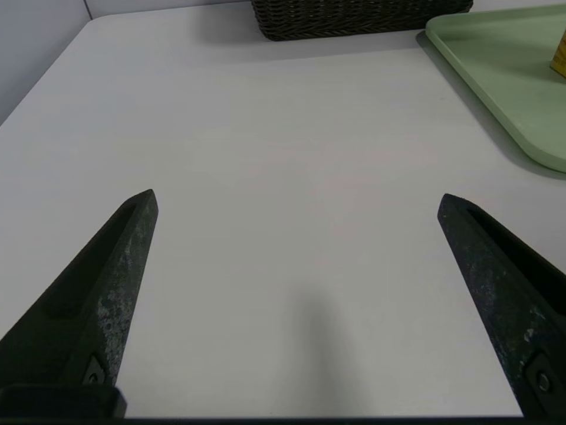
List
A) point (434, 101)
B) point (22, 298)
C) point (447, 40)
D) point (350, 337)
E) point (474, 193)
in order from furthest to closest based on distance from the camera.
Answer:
point (447, 40) > point (434, 101) > point (474, 193) > point (22, 298) > point (350, 337)

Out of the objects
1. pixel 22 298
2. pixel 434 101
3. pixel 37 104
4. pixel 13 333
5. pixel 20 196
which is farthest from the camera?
pixel 37 104

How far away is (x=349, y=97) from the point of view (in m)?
0.338

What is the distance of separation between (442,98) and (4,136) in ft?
1.259

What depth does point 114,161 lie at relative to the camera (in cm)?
28.9

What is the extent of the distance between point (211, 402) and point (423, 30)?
0.440 meters

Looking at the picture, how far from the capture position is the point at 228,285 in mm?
203

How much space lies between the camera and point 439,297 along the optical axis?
7.58 inches

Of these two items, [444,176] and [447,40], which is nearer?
[444,176]

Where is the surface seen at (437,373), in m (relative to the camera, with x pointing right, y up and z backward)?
(0.067, -0.070, -0.166)

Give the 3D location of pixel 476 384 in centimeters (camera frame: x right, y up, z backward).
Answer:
(8.2, -7.2, -16.2)

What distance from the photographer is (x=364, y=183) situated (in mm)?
256

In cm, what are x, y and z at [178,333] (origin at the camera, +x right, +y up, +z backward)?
(-5.1, -6.0, -18.4)

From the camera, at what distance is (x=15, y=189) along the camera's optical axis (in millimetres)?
271

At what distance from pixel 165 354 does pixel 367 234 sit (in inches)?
5.02

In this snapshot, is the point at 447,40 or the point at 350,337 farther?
the point at 447,40

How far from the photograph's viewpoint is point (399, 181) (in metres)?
0.256

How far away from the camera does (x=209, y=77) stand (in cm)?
38.3

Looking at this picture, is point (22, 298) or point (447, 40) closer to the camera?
point (22, 298)

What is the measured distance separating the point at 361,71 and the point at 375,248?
222 millimetres

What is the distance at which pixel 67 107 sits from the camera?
0.355 meters

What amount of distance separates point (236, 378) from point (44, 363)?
4.60 inches

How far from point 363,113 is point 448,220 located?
0.215m
